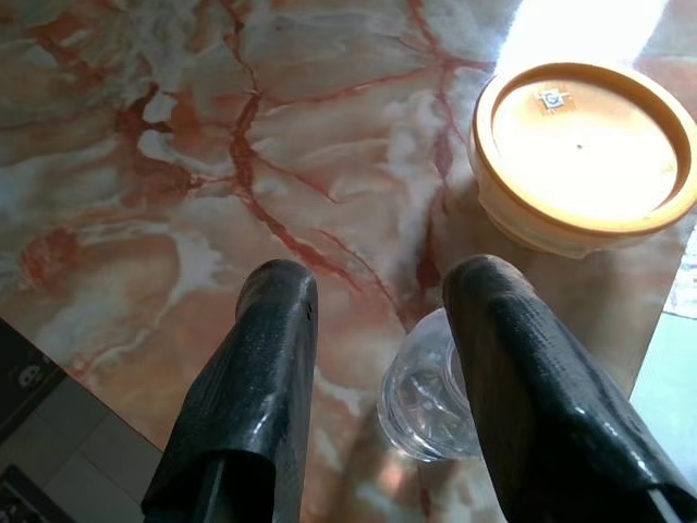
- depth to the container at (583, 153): 0.25 m
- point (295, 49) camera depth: 0.35 m
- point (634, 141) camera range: 0.25 m
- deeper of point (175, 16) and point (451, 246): point (175, 16)
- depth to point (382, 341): 0.25 m
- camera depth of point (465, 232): 0.28 m
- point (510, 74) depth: 0.26 m
